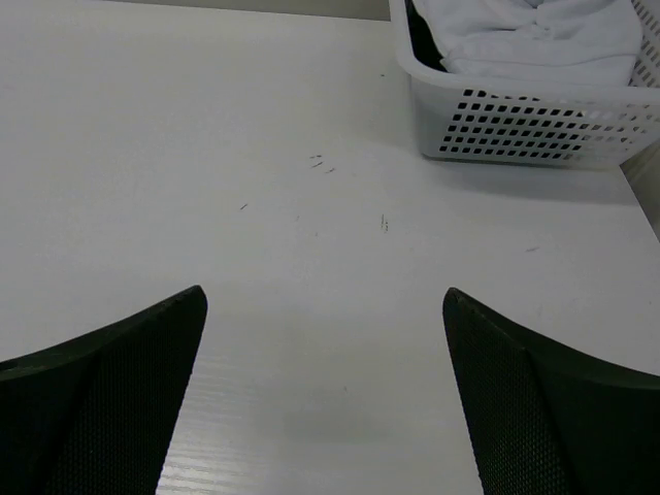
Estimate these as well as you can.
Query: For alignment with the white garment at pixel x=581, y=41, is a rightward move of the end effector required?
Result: yes
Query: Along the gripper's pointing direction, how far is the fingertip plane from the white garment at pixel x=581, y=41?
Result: ~335 mm
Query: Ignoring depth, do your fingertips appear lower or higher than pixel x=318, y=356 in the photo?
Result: higher
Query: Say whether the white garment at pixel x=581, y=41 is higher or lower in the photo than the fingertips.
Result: higher
